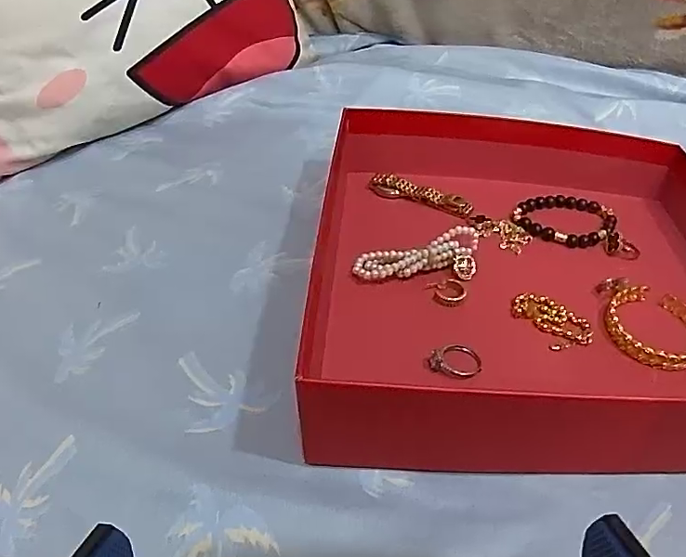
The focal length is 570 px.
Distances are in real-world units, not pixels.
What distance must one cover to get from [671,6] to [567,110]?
176mm

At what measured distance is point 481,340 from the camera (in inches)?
10.55

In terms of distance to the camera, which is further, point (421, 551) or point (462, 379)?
point (462, 379)

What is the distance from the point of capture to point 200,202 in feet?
1.209

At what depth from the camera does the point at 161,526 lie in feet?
0.627

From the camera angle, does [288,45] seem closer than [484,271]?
No

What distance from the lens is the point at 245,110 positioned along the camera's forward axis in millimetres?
479

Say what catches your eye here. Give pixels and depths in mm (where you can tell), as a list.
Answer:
- shallow red box (567, 429): 188 mm
- tangled gold chain (553, 319)
- gold link band (419, 190)
- gold cuff bracelet (658, 333)
- dark bead bracelet (567, 219)
- pearl strand (414, 257)

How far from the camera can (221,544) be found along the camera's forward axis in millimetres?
187

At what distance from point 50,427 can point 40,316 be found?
0.082 m

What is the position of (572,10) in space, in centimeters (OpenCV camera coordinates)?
(22.7, -28.0, 50.6)

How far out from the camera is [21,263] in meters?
0.325

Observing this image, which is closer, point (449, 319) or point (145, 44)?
point (449, 319)

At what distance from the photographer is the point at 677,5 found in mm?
448

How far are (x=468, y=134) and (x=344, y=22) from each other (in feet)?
1.036

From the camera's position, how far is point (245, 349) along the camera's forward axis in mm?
264

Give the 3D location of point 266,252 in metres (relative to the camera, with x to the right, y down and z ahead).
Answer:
(-0.043, -0.015, 0.324)

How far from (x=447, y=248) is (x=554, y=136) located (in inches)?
5.35
